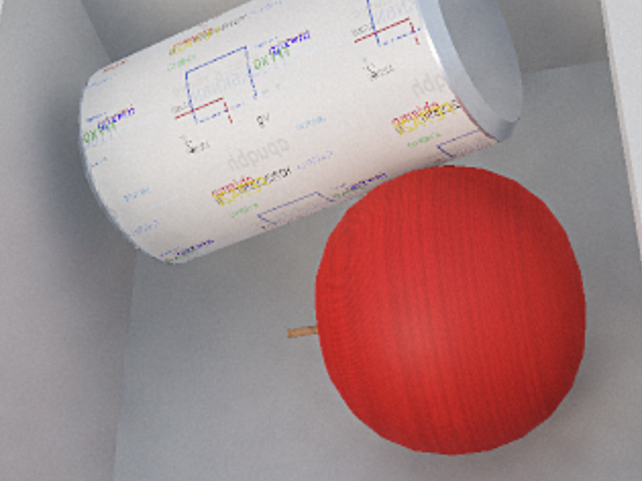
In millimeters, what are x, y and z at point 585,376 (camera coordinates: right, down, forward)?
(81, 41, 461)

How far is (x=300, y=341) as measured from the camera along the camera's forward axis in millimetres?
496

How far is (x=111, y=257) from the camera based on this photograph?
512 mm

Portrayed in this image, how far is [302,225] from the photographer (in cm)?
52.7

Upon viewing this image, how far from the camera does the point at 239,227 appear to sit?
0.458 meters

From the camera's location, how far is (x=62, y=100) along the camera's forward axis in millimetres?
489

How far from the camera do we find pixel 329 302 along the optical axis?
41.7cm

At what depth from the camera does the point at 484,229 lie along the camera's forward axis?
40.3 cm

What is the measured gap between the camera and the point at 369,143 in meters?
0.426

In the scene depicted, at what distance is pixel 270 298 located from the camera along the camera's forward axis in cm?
51.1
